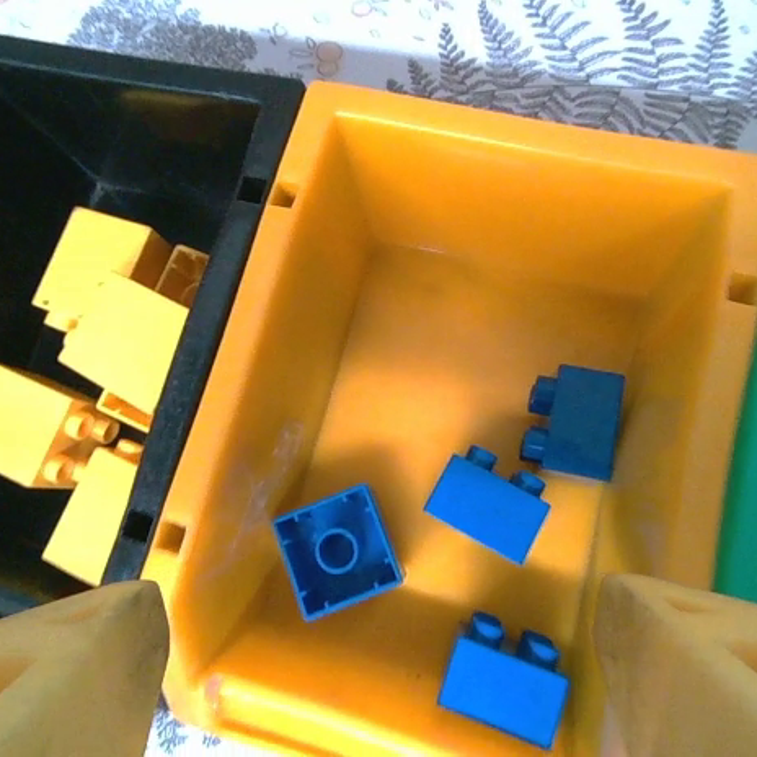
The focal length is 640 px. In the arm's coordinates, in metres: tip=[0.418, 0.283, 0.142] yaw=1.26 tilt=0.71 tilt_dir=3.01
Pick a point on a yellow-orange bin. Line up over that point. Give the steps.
Yellow-orange bin: at (451, 252)
Where the gripper would land: (434, 567)
Error right in the image ≈ 0.011 m
Error up in the image ≈ 0.107 m
Image right, in the arm's axes = (cos(yaw), sin(yaw)) = (cos(1.26), sin(1.26)) = (0.306, 0.952)
Image up, in the arm's axes = (-sin(yaw), cos(yaw)) = (-0.952, 0.306)
Move = error right × image right + error up × image up = 0.011 × (0.306, 0.952) + 0.107 × (-0.952, 0.306) = (-0.098, 0.043) m
New position = tip + move = (0.418, 0.283) + (-0.098, 0.043) = (0.320, 0.326) m
Length of the move = √((-0.098)² + 0.043²) = 0.107 m
Lined up before moving (within 0.02 m)? 0.107 ≥ 0.02, so no
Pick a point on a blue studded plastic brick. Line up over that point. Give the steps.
Blue studded plastic brick: at (516, 692)
Where the gripper would land: (434, 567)
Error right in the image ≈ 0.023 m
Error up in the image ≈ -0.032 m
Image right, in the arm's axes = (cos(yaw), sin(yaw)) = (cos(1.26), sin(1.26)) = (0.306, 0.952)
Image up, in the arm's axes = (-sin(yaw), cos(yaw)) = (-0.952, 0.306)
Move = error right × image right + error up × image up = 0.023 × (0.306, 0.952) + (-0.032) × (-0.952, 0.306) = (0.038, 0.012) m
New position = tip + move = (0.418, 0.283) + (0.038, 0.012) = (0.456, 0.295) m
Length of the move = √(0.038² + 0.012²) = 0.040 m
Lined up before moving (within 0.02 m)? 0.040 ≥ 0.02, so no
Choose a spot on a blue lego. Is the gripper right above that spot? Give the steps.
Blue lego: at (338, 552)
Where the gripper would land: (434, 567)
Error right in the image ≈ -0.028 m
Error up in the image ≈ 0.006 m
Image right, in the arm's axes = (cos(yaw), sin(yaw)) = (cos(1.26), sin(1.26)) = (0.306, 0.952)
Image up, in the arm's axes = (-sin(yaw), cos(yaw)) = (-0.952, 0.306)
Move = error right × image right + error up × image up = -0.028 × (0.306, 0.952) + 0.006 × (-0.952, 0.306) = (-0.014, -0.025) m
New position = tip + move = (0.418, 0.283) + (-0.014, -0.025) = (0.404, 0.258) m
Length of the move = √((-0.014)² + (-0.025)²) = 0.029 m
Lined up (within 0.02 m)? 0.029 ≥ 0.02, so no
